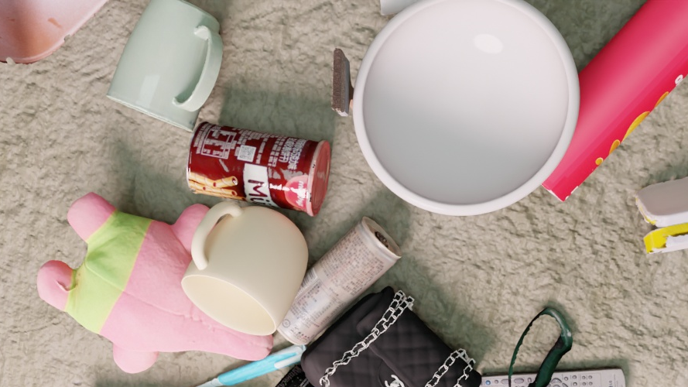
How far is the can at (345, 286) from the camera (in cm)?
68.9
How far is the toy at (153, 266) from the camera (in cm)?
71.0
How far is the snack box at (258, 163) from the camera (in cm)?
66.8
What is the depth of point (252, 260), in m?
0.604
